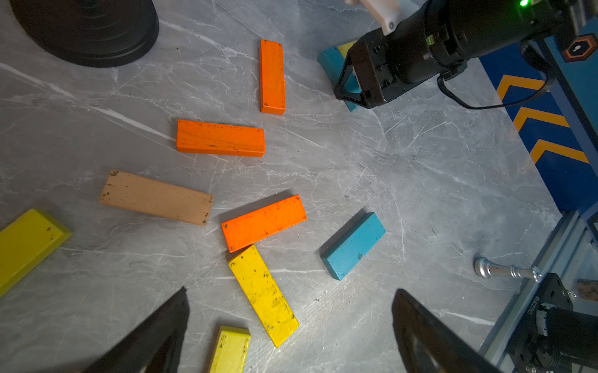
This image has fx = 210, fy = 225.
Determine whether the orange block @ (202, 137) is narrower than 3 inches. (yes/no) -> yes
How long is the yellow bar @ (248, 266) please? No need to be exact. Spell it out. -> four inches
How wide is the yellow bar @ (248, 266) from the gripper's point of view? No need to be exact. Spell it out. -> one inch
Whats the length of the orange bar @ (262, 223)
No need to be exact. Spell it out. -> three inches
Estimate how far from the lens the orange block @ (202, 137) is. No need to be exact. Spell it out. -> nine inches
